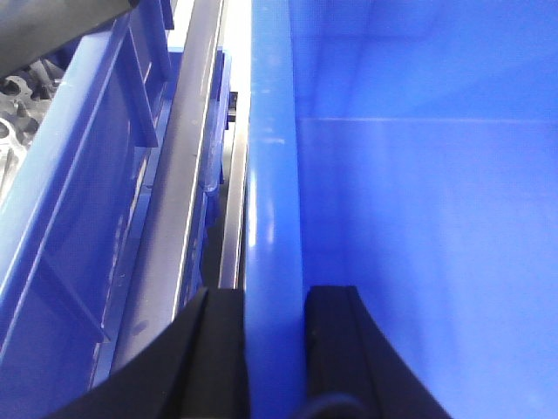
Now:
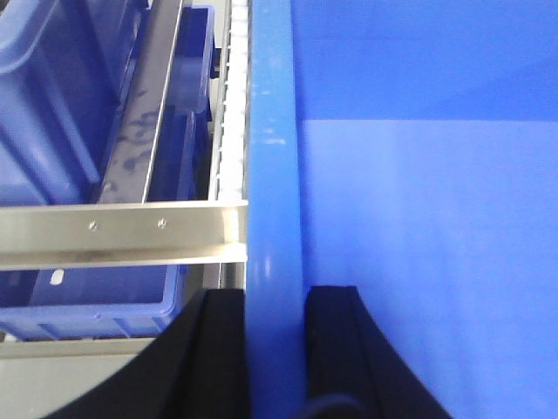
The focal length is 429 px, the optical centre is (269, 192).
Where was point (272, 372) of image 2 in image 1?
moved
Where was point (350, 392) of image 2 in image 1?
on the gripper
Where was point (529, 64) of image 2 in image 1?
[553, 66]
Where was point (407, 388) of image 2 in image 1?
on the gripper
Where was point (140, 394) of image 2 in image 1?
on the gripper
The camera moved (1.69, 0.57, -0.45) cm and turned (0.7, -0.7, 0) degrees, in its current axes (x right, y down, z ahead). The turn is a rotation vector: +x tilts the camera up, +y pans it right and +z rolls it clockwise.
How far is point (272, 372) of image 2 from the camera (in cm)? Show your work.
In image 1: it moved, so can't triangulate
Estimated depth ≈ 9.2 cm
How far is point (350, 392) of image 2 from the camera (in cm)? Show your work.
In image 1: it moves with the camera, so can't triangulate
Estimated depth ≈ 7.3 cm
